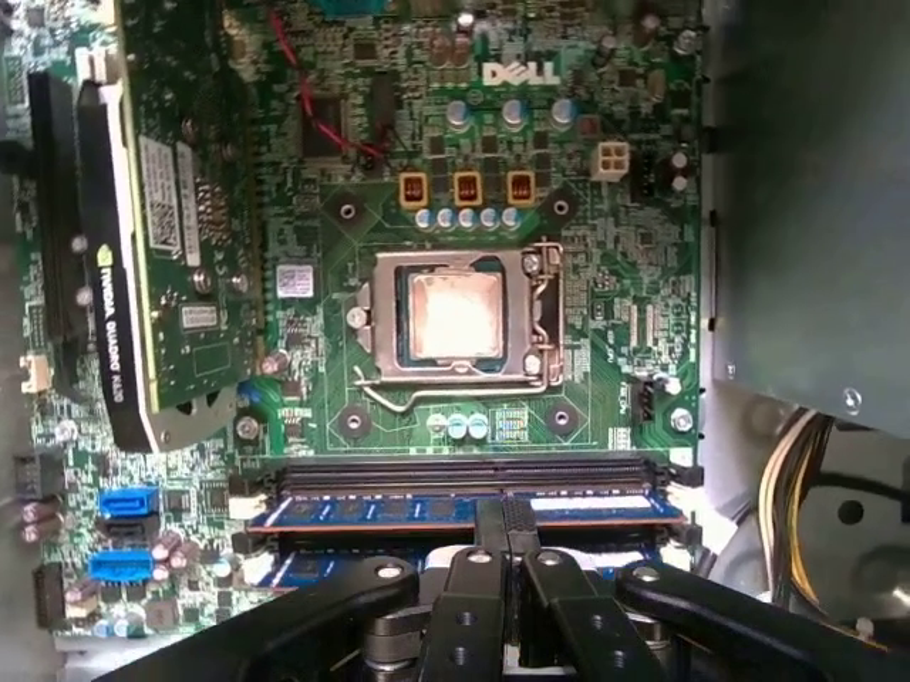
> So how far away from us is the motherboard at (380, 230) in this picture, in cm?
20.0
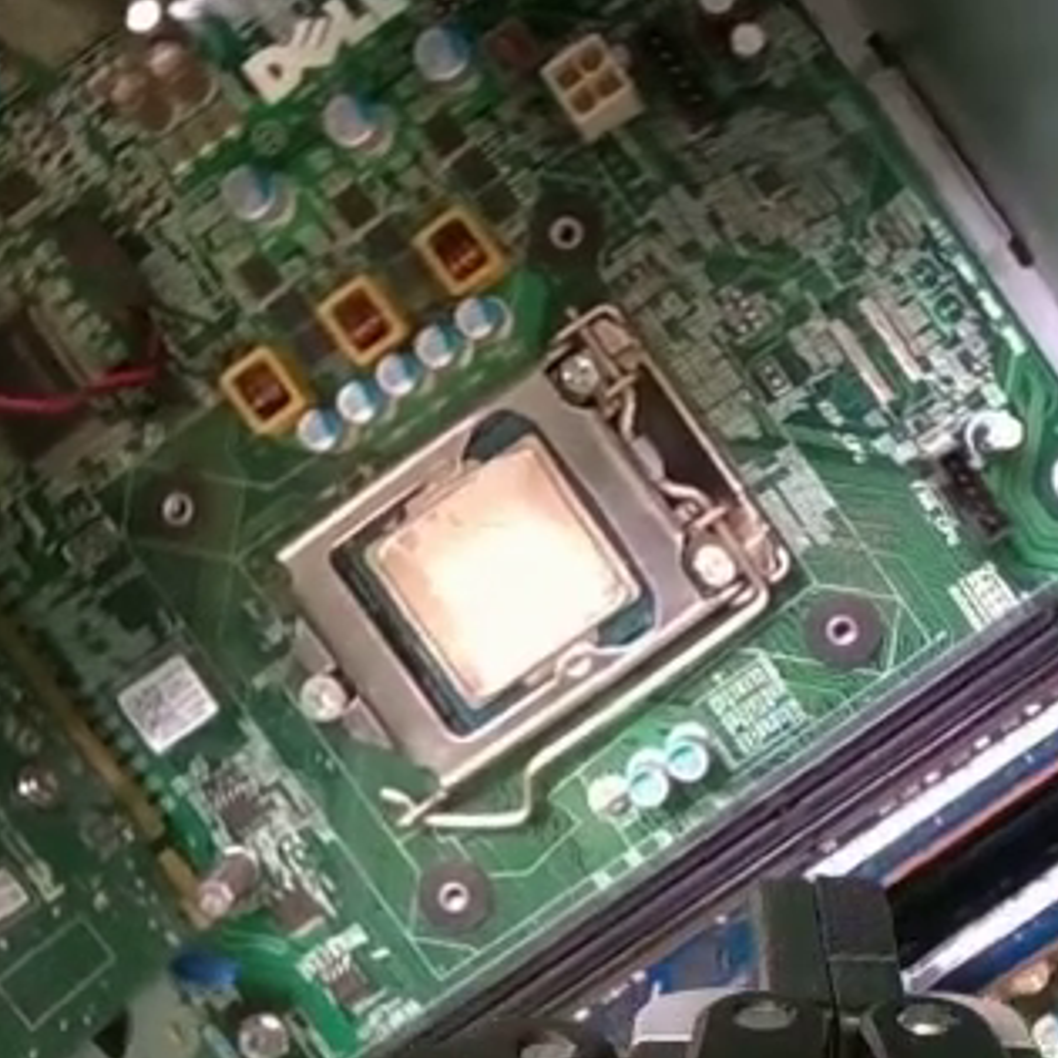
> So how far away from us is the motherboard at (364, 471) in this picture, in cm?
20.7
